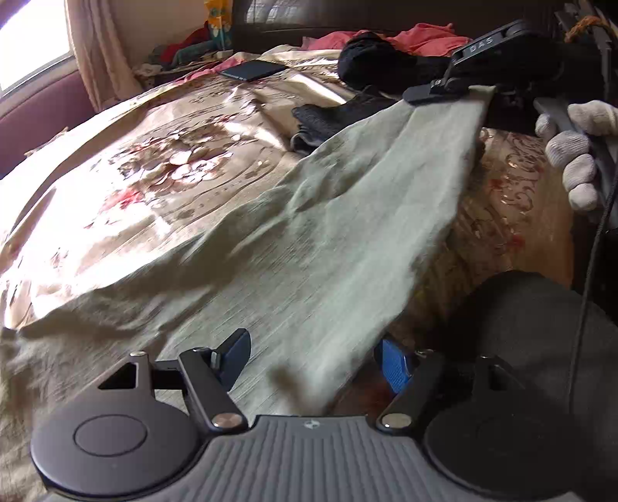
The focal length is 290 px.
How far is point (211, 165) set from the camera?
0.34 metres

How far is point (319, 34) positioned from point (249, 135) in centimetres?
93.6

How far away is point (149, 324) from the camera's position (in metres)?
0.15

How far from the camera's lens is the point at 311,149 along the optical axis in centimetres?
32.8

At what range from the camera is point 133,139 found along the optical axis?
45.0 cm

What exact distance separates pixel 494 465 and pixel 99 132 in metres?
0.75

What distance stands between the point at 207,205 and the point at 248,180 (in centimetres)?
5.5

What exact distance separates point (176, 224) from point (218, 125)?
251mm

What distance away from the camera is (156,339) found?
143mm

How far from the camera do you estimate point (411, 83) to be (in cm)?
48.0

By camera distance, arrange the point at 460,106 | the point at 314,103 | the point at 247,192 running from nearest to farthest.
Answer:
1. the point at 460,106
2. the point at 247,192
3. the point at 314,103

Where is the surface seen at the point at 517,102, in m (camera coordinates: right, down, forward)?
(0.171, -0.138, 0.162)

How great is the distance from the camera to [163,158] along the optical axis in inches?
14.16

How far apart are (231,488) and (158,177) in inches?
14.87

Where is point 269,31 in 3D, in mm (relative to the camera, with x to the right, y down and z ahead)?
(-195, -1124, 1002)

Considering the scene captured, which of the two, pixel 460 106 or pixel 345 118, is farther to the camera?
pixel 345 118

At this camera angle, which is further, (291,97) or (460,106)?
(291,97)

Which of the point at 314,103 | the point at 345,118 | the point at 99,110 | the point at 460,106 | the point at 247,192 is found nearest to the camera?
the point at 460,106

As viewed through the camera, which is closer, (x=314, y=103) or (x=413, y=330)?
(x=413, y=330)

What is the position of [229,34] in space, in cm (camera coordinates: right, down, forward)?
(-46.4, -134.0, 118.2)

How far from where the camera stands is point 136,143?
16.82 inches

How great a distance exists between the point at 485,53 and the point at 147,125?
24.51 inches

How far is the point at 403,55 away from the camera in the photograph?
46.7 cm
